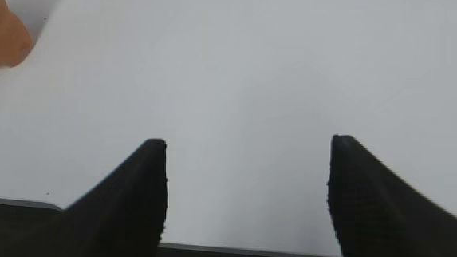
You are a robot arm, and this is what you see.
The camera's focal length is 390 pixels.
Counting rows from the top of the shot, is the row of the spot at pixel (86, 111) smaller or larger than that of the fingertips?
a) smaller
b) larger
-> a)
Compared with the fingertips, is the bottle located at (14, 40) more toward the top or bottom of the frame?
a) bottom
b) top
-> b)
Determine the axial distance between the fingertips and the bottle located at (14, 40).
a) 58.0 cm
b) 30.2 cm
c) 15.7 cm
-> b)
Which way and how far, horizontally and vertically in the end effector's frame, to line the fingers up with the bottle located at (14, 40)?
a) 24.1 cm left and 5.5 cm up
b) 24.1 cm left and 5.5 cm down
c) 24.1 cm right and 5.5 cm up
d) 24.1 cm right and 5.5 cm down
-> b)
